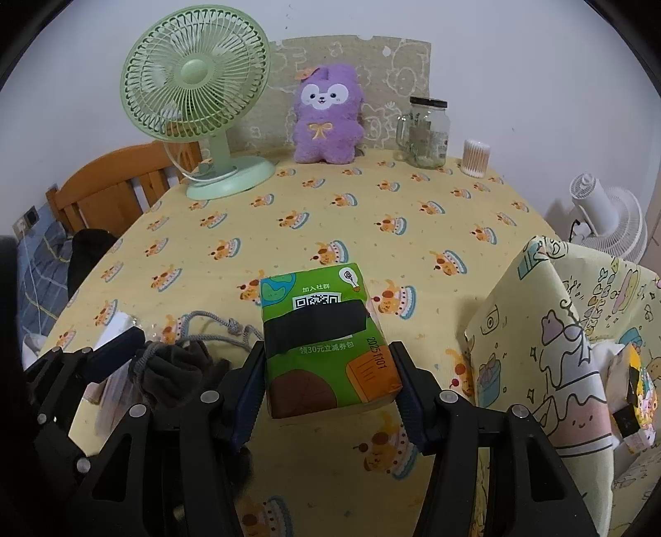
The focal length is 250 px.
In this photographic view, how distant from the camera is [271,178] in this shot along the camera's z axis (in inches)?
16.23

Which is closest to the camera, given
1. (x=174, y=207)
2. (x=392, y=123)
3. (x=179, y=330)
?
(x=179, y=330)

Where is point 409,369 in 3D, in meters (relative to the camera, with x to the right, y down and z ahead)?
(0.031, 0.033, 0.092)

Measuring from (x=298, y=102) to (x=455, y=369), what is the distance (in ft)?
1.65

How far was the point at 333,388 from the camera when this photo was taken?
0.294 ft

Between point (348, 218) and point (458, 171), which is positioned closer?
point (348, 218)

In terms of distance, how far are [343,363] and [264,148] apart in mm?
582

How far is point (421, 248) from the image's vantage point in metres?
0.25

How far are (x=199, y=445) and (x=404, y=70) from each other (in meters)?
0.62

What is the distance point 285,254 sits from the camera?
9.84 inches

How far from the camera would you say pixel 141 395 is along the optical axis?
0.444ft

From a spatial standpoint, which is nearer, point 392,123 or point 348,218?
point 348,218

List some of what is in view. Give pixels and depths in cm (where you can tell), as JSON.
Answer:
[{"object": "purple plush toy", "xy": [326, 123], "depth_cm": 39.5}, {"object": "glass jar", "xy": [427, 132]}, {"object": "green desk fan", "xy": [198, 108], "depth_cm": 24.3}, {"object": "wooden chair", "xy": [115, 186]}, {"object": "cotton-swab tub", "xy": [474, 157], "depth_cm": 39.0}, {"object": "cartoon-print fabric bin", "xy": [537, 330], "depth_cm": 7.8}]

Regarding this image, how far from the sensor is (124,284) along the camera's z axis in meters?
0.23

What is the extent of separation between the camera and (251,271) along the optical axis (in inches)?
9.27

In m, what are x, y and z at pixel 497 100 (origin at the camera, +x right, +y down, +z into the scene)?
(0.385, -0.417, 0.369)

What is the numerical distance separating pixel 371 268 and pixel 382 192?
166 mm

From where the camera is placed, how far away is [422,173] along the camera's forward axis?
406 mm
